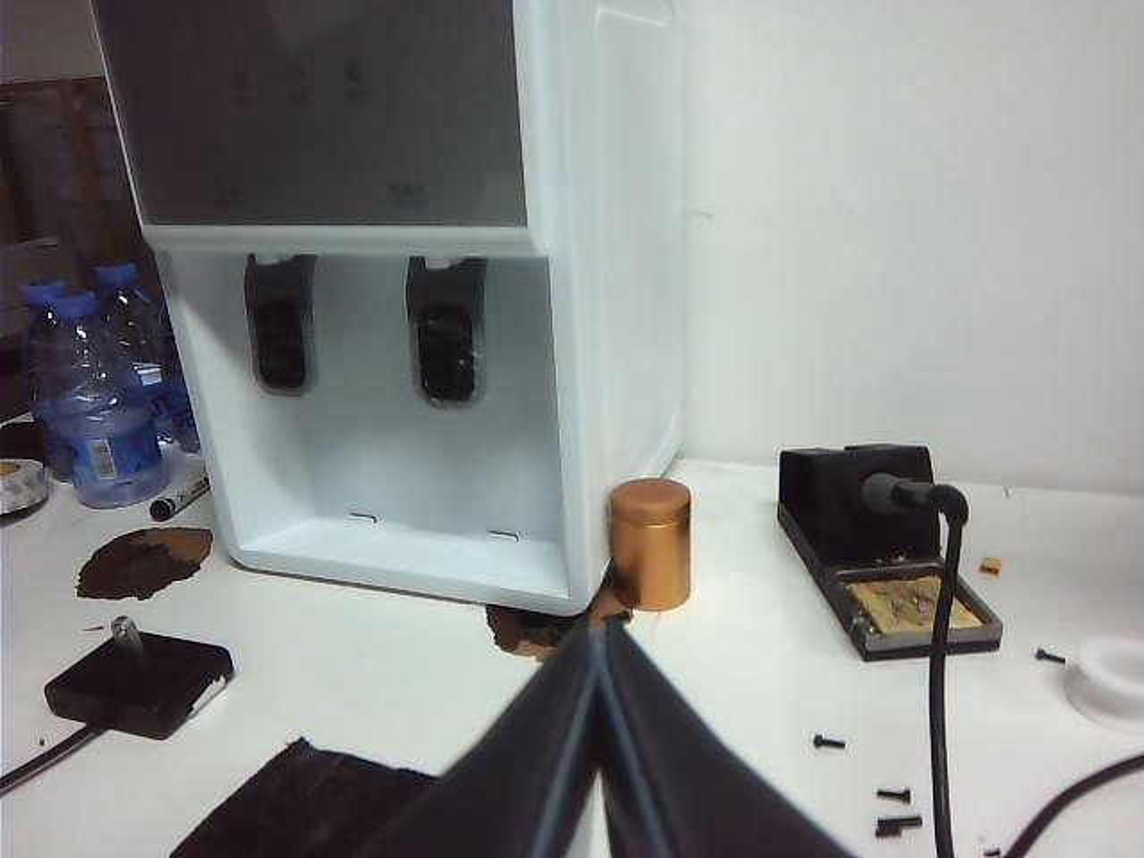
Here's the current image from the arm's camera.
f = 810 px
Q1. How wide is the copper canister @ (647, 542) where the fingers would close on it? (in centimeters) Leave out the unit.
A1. 4.7

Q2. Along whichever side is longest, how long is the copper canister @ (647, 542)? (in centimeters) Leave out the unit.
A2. 7.6

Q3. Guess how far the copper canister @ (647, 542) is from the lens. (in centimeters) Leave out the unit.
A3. 45.2

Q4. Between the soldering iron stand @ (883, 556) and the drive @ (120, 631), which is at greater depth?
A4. soldering iron stand

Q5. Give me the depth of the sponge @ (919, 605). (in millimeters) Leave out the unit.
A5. 440

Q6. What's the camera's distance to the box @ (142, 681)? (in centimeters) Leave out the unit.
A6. 39.6

